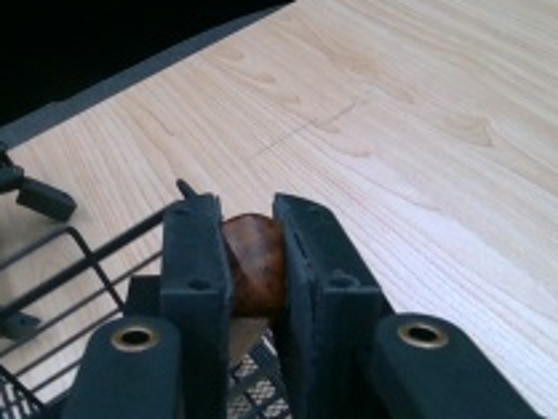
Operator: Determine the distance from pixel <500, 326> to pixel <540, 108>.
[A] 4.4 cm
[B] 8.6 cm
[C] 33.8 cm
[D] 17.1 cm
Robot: D
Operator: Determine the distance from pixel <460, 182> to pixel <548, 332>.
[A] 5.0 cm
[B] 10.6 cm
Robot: B
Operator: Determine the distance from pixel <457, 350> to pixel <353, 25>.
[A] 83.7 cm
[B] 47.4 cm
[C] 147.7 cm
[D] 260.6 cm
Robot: B
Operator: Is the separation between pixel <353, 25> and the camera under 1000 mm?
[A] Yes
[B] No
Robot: A
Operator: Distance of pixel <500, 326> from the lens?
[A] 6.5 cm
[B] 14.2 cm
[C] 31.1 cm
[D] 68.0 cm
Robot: C
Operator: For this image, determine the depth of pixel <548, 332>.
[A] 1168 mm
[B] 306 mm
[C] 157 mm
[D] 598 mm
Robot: B
